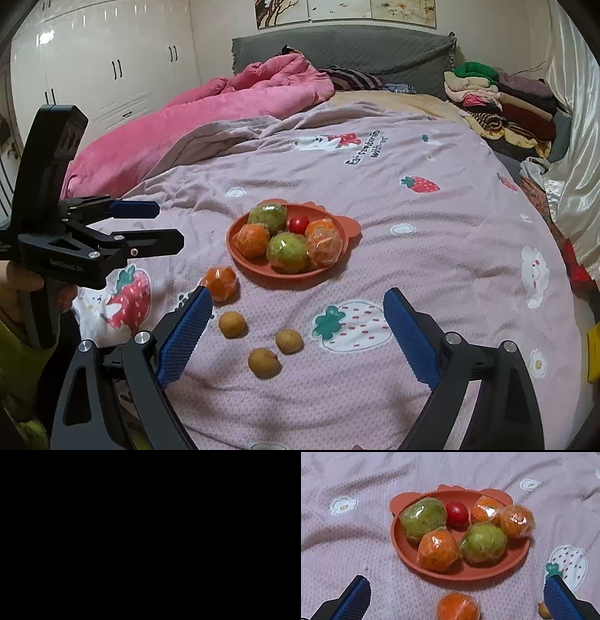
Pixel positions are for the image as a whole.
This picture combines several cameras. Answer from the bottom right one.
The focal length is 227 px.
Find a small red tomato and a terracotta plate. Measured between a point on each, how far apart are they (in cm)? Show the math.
Small red tomato: pixel (457, 514), depth ≈ 26.9 cm
Terracotta plate: pixel (409, 553), depth ≈ 22.8 cm
Gap across the image ≈ 6.4 cm
Depth gap = 26.9 - 22.8 = 4.1 cm
Straight-line distance = sqrt(gap across the image^2 + depth gap^2) = sqrt(6.4^2 + 4.1^2) = 7.6 cm
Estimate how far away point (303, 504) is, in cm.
23.0
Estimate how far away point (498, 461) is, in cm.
37.5
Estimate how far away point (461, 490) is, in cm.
30.0
